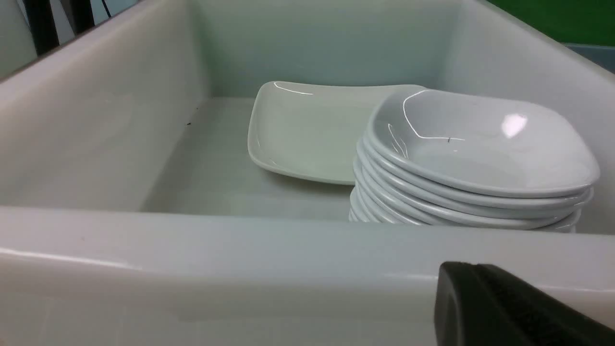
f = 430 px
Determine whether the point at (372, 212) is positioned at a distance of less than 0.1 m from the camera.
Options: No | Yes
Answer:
No
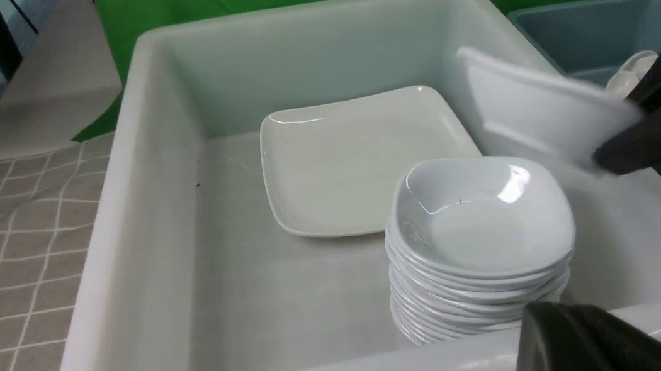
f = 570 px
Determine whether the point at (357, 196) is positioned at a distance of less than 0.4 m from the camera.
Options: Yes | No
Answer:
No
